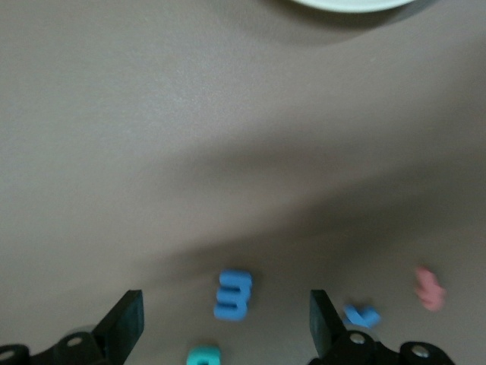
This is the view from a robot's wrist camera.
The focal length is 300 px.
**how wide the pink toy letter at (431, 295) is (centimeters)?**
1.8

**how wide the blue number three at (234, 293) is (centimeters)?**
2.4

